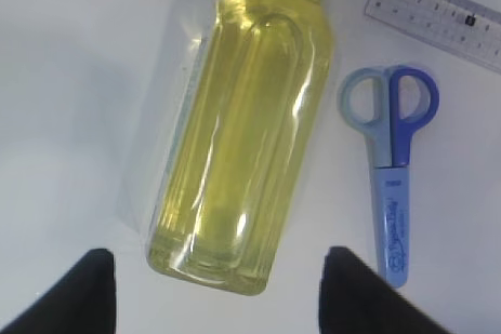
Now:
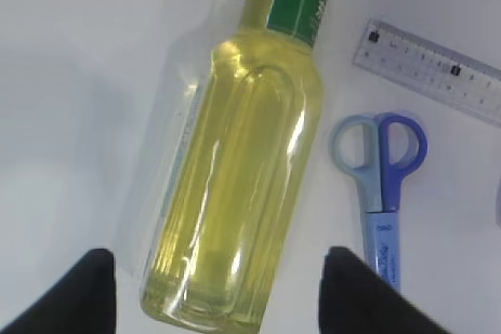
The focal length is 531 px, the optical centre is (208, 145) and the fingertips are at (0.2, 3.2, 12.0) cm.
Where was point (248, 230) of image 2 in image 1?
[254, 187]
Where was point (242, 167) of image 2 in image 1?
[248, 121]
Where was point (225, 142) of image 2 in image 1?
[231, 95]
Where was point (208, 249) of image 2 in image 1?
[214, 205]
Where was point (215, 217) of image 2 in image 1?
[221, 173]
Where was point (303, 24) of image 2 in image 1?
out of view
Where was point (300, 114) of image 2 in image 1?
[308, 65]
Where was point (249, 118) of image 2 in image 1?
[255, 70]
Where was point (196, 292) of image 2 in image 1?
[202, 247]
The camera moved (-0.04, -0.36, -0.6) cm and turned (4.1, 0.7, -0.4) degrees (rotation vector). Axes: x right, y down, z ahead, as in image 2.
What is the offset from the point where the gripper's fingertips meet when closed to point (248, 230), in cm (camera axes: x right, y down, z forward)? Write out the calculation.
Match in image 1: (254, 187)
Lens distortion: small
With the camera's turn undone = (254, 187) rotated by (-4.1, -0.7, 0.4) degrees = (247, 226)
Disparity in y = 226 - 230 = -4 px, too small to triangulate
Depth by eye ≈ 24.6 cm
Right of the camera = (x - centre x) * depth / focal length = (248 - 208) * 24.6 / 531 = 1.9 cm
Down from the camera = (y - centre y) * depth / focal length = (230 - 145) * 24.6 / 531 = 3.9 cm
From the fingertips = (right, down, depth) - fingertips = (1.9, 3.9, 24.6) - (0.2, 3.2, 12.0) = (1.7, 0.7, 12.6) cm
Would closing now pinch that exact spot? no
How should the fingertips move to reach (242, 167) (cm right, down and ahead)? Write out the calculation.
Match in image 1: (248, 121)
Lens distortion: small
With the camera's turn undone = (248, 121) rotated by (-4.1, -0.7, 0.4) degrees = (241, 159)
Disparity in y = 159 - 167 = -8 px, too small to triangulate
Depth by eye ≈ 24.5 cm
Right of the camera = (x - centre x) * depth / focal length = (242 - 208) * 24.5 / 531 = 1.6 cm
Down from the camera = (y - centre y) * depth / focal length = (167 - 145) * 24.5 / 531 = 1.0 cm
From the fingertips = (right, down, depth) - fingertips = (1.6, 1.0, 24.5) - (0.2, 3.2, 12.0) = (1.4, -2.2, 12.5) cm
Would closing now pinch that exact spot? no
